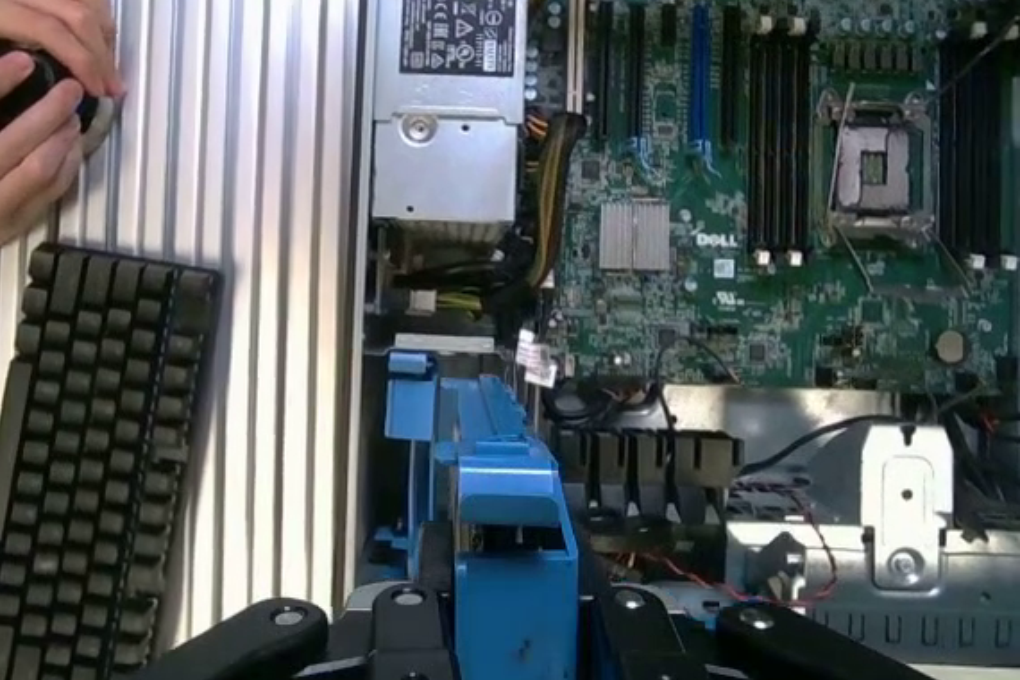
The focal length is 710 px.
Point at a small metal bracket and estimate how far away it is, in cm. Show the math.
Pixel: (906, 460)
Endpoints: (907, 428), (907, 589)
Size in the image = 589 - 428 = 161 px
Physical size ≈ 8.4 cm
Distance = focal length · physical size / size in the image = 710 · 8.4 / 161 = 37.0 cm
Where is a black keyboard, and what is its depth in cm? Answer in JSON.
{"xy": [115, 333], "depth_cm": 43.7}
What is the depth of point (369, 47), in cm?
30.5
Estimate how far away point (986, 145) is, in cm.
44.3
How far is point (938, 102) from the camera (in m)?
0.446
